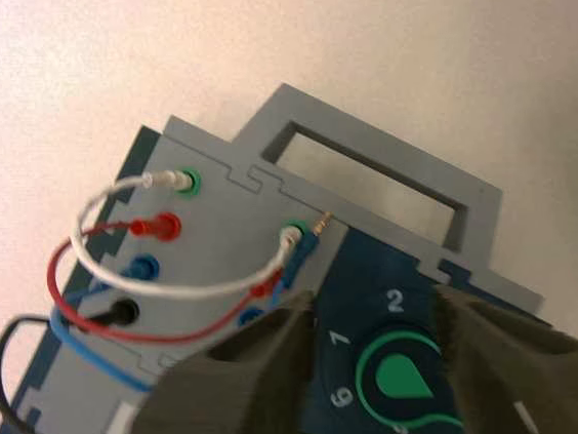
Along the optical axis, pixel (413, 114) lies beyond pixel (388, 171) by 7.6 cm.
Along the optical axis, pixel (191, 108) lies beyond pixel (254, 117) by 9.1 cm.
Along the optical axis, pixel (389, 124) lies beyond pixel (141, 358) by 7.0 cm.
Pixel (388, 171) lies at a distance from pixel (141, 358) of about 14.5 cm.
